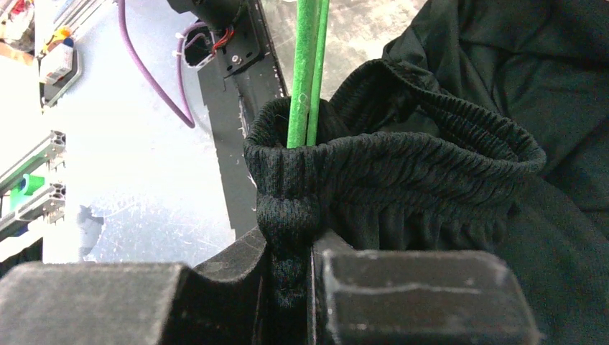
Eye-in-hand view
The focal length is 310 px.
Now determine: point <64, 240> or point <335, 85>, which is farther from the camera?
point <64, 240>
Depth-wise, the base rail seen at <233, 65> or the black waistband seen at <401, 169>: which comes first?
black waistband
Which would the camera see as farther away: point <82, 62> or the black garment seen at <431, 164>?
point <82, 62>
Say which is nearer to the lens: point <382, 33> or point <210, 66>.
point <382, 33>
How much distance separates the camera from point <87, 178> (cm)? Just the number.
57.1
